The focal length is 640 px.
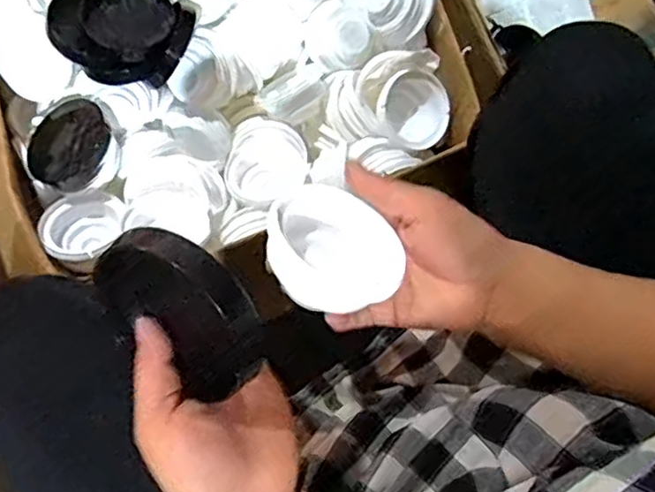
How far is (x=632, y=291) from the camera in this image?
39.3cm

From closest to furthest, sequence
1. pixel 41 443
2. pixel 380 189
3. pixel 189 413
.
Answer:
pixel 189 413 < pixel 380 189 < pixel 41 443

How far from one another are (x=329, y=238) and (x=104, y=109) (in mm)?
346

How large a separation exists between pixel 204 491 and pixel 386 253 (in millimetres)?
162

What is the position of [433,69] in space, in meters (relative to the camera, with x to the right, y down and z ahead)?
(0.112, -0.186, 0.667)

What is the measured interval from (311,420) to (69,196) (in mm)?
323

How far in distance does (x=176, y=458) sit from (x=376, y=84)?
476 mm

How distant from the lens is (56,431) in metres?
0.47

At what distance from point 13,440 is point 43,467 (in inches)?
1.15

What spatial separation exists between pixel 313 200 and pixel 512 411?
0.18 m

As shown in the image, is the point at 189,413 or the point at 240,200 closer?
the point at 189,413

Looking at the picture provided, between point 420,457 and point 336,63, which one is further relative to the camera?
point 336,63

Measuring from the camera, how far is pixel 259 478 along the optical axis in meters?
0.32

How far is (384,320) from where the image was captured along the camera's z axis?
0.40 m

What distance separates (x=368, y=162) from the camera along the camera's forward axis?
0.66m

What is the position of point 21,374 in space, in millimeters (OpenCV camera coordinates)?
(-221, 92, 461)

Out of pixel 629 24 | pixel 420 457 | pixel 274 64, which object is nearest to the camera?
pixel 420 457

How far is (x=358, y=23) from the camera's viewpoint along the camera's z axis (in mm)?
701

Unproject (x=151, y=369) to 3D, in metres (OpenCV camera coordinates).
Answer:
(-0.085, 0.060, 0.309)

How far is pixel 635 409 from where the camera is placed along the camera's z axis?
0.41 m

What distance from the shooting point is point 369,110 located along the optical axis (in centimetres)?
66.8

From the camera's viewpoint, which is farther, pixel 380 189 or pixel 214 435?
pixel 380 189

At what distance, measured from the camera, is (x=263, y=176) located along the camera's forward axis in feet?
2.21
